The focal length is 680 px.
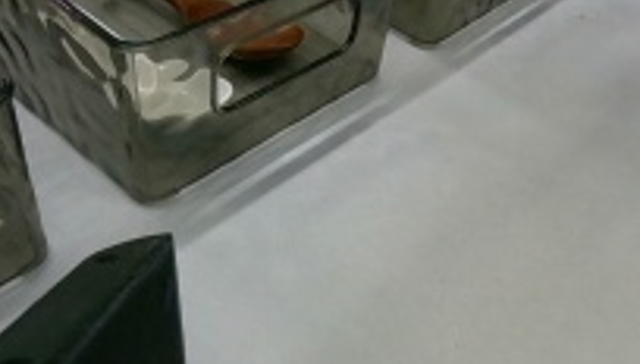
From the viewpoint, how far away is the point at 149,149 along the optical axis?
26.2 centimetres

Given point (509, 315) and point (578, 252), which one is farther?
point (578, 252)

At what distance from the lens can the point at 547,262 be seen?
0.930 ft

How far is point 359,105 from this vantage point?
0.344m

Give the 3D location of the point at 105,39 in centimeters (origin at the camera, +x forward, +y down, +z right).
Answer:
(23.4, -4.6, -7.0)

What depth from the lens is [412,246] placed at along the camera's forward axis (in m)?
0.282

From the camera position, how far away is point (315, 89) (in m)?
0.322

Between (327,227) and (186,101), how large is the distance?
0.247 ft

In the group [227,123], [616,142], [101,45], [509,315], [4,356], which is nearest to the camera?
[4,356]

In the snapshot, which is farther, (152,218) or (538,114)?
(538,114)

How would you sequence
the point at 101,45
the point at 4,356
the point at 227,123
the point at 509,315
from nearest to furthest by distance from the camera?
the point at 4,356, the point at 101,45, the point at 509,315, the point at 227,123

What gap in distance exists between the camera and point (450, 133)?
1.105ft

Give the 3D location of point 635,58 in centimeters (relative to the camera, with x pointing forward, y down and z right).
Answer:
(40.9, -7.7, 19.5)

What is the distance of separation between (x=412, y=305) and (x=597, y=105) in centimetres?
18.5

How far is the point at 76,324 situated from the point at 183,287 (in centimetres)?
18.4

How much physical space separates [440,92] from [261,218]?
131 mm

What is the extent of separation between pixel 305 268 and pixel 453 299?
6.0cm

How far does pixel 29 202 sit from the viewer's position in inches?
9.33

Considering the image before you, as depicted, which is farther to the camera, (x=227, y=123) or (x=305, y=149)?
(x=305, y=149)

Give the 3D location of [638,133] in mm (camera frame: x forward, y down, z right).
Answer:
(355, -26, 172)

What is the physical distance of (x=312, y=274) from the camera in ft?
0.873

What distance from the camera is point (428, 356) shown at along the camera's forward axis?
24.4cm
